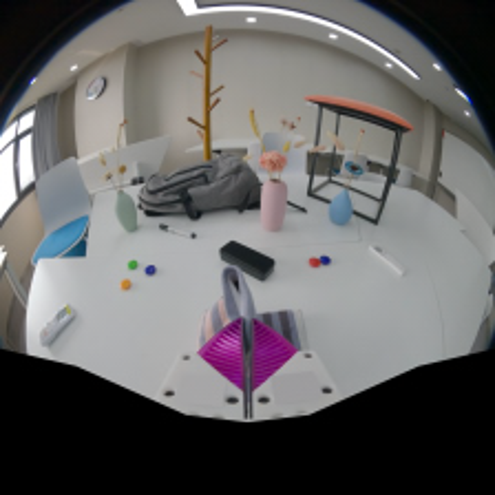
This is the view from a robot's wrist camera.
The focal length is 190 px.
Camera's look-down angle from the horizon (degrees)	38°
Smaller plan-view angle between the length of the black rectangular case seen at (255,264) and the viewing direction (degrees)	55°
